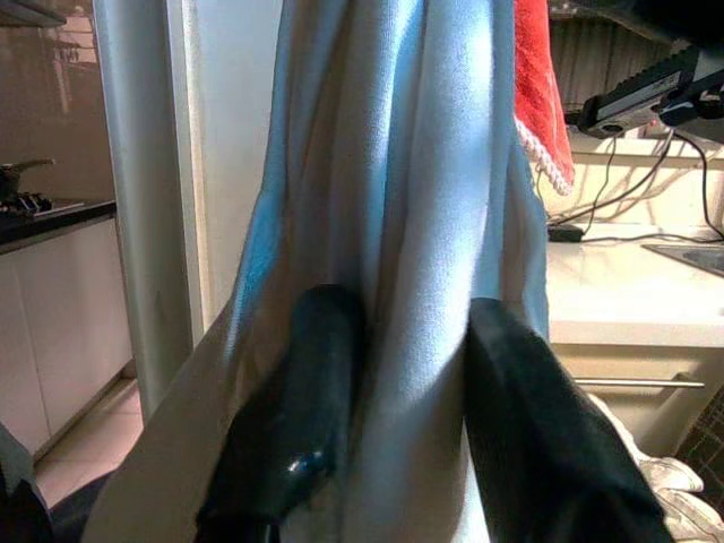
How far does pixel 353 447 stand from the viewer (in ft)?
0.24

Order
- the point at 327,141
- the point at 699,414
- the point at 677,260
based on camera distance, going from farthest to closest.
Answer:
the point at 677,260, the point at 699,414, the point at 327,141

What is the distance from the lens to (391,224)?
0.274ft

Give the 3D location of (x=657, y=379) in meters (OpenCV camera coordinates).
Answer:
(0.406, 0.148, 0.638)

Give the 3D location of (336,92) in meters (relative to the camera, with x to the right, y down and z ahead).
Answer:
(-0.006, -0.037, 0.093)

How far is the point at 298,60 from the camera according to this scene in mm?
102

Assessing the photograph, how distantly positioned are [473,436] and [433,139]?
51 mm

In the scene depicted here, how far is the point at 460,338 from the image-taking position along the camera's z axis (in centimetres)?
7.8

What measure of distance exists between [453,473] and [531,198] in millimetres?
58

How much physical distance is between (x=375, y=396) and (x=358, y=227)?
0.03 meters

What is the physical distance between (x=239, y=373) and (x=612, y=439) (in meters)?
0.07

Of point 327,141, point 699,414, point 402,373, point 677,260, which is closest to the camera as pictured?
point 402,373

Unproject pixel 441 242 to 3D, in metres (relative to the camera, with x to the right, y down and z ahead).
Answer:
(0.013, -0.005, 0.078)

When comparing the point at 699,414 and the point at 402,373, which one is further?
the point at 699,414

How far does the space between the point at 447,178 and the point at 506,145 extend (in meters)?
0.02

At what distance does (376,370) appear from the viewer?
0.08 meters

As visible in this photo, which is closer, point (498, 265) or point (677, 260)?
point (498, 265)

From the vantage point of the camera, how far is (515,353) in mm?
70

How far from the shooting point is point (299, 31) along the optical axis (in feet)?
0.33

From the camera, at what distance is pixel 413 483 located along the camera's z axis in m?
0.08

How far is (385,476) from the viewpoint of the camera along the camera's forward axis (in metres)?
0.07

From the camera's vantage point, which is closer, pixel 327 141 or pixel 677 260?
pixel 327 141

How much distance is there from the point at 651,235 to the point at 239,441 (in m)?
1.20
